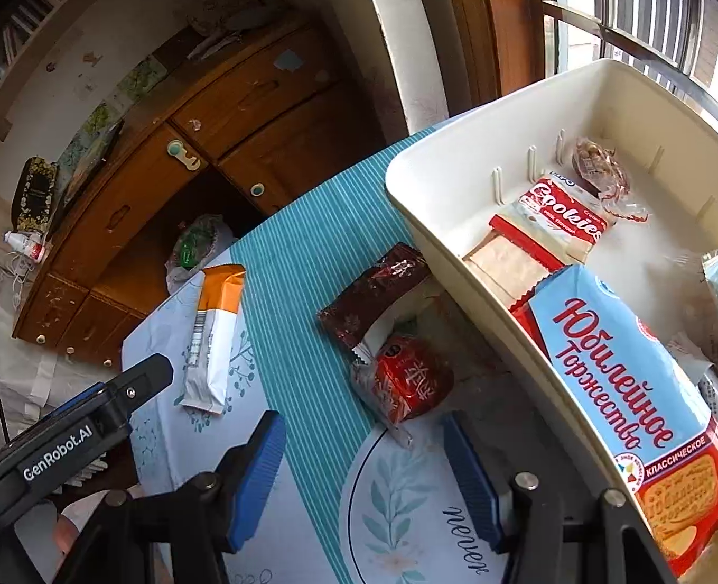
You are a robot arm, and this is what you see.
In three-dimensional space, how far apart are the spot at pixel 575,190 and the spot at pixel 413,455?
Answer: 21.6 centimetres.
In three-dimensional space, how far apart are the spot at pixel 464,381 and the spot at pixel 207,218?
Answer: 111.6 centimetres.
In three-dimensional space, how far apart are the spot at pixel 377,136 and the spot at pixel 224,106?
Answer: 37.9 centimetres.
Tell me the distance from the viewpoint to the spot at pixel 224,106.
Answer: 53.1 centimetres.
